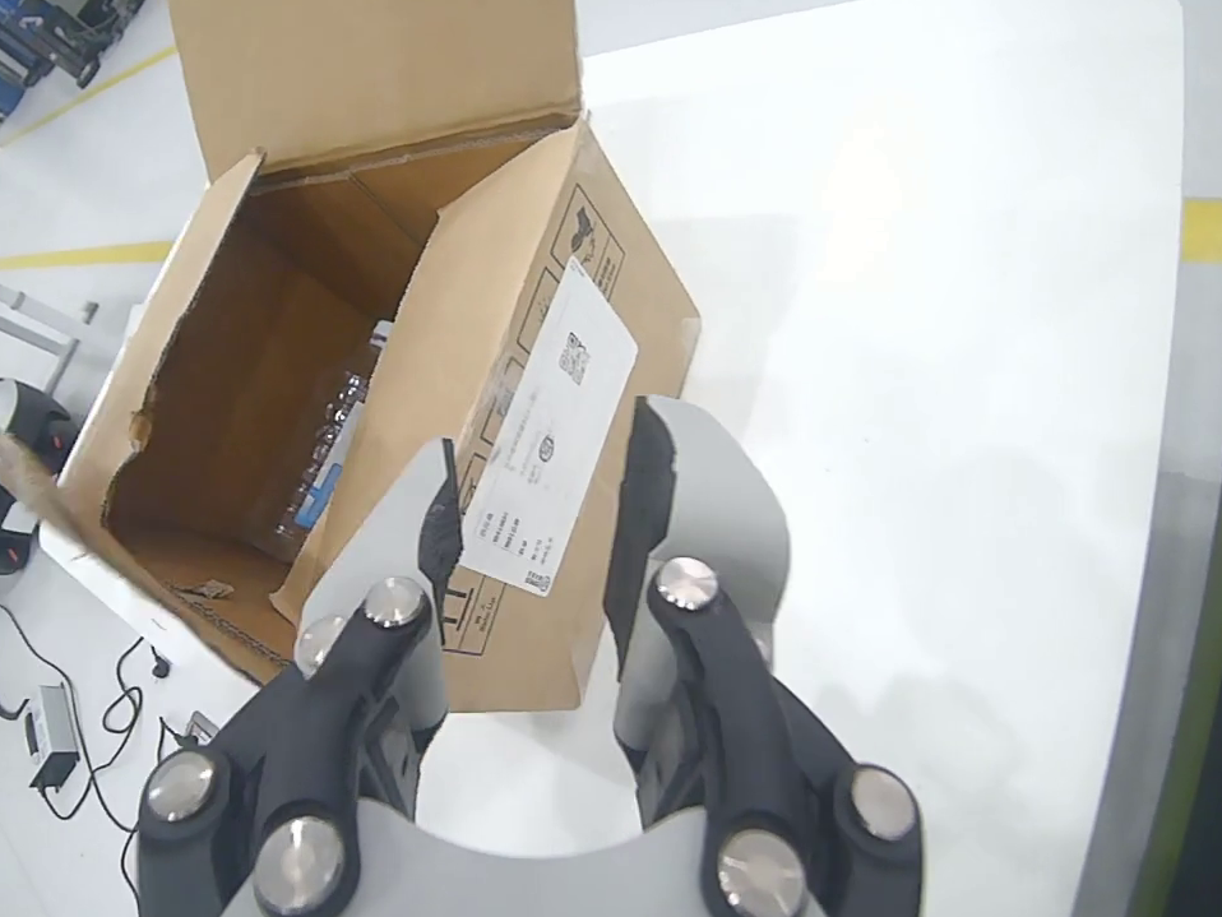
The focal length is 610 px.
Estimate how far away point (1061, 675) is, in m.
0.227
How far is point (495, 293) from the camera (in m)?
0.229
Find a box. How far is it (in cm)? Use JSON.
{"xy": [406, 160], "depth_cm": 28.0}
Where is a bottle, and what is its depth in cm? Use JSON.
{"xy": [332, 417], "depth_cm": 48.0}
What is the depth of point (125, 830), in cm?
135.8
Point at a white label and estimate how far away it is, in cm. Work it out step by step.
Location: (552, 431)
Edge pixels: (498, 578), (602, 296)
Apparent span = √((602 − 498)² + (578 − 296)²) = 301 px
True span ≈ 12.6 cm
Depth = focal length × true span ÷ apparent span = 610 × 12.6 ÷ 301 = 25.5 cm
